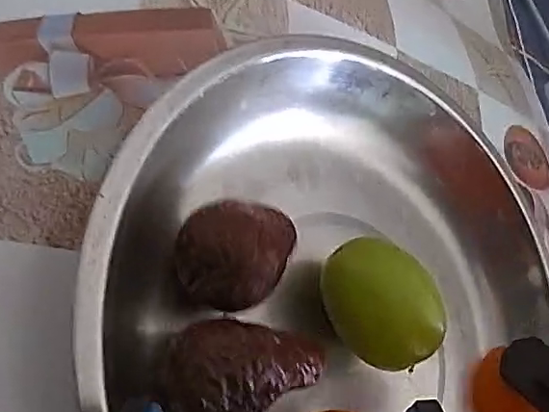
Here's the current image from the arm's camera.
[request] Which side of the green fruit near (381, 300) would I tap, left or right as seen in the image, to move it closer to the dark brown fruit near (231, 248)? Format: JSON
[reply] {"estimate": "right"}
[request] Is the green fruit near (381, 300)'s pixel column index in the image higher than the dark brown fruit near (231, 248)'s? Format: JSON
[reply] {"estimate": "yes"}
